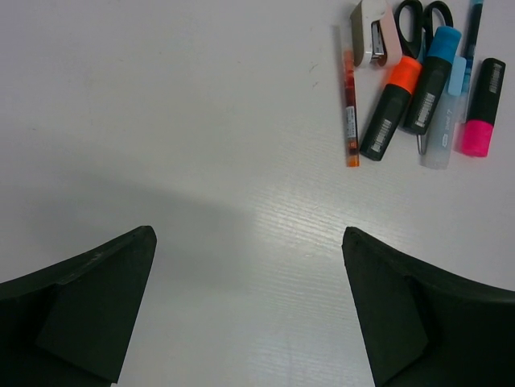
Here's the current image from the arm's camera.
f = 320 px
Query: distance camera the pen seen at (467,54)
Measure in centimeters.
Result: approximately 32.5 centimeters
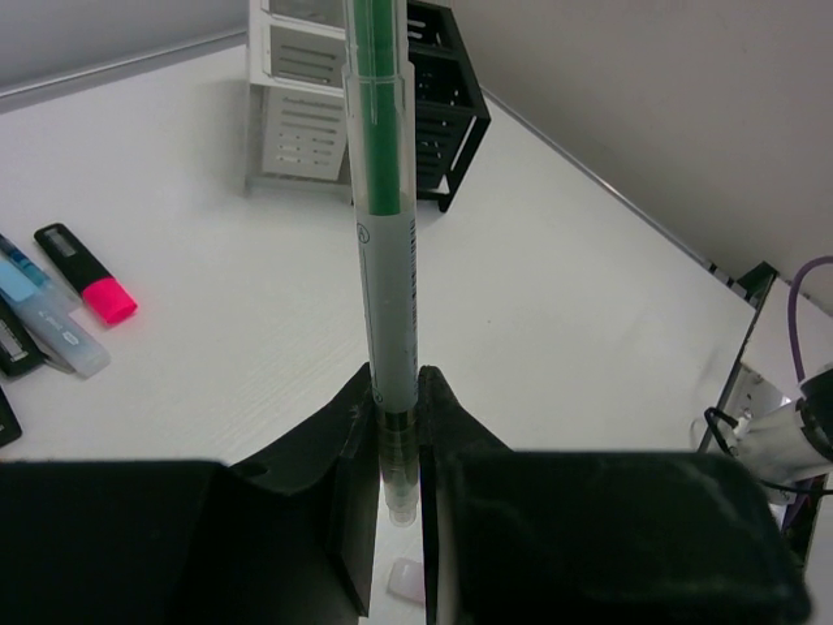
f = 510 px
Query: distance camera the blue marker seen at (42,280)
Measure in centimeters.
Result: approximately 38.5 centimeters
